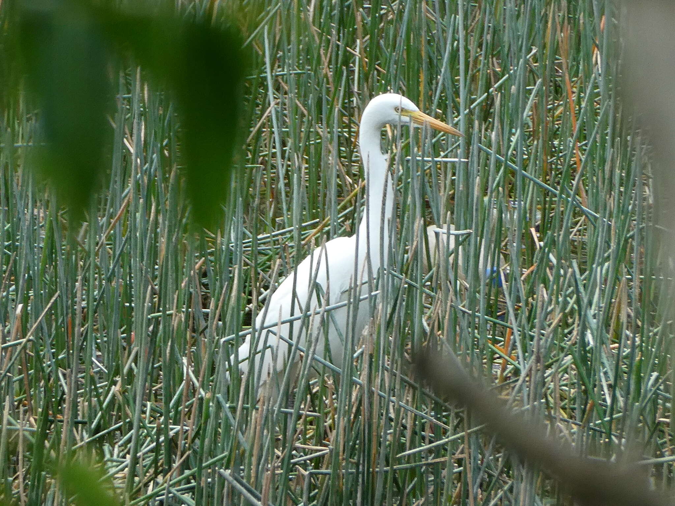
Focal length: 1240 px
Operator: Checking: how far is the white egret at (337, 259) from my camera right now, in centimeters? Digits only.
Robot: 179.3
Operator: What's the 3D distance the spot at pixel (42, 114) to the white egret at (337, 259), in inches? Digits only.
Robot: 41.5
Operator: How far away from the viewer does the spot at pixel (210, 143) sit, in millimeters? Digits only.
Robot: 767
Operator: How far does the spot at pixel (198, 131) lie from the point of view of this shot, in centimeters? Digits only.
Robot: 76.6
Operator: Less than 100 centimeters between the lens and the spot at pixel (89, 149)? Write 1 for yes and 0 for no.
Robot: 1
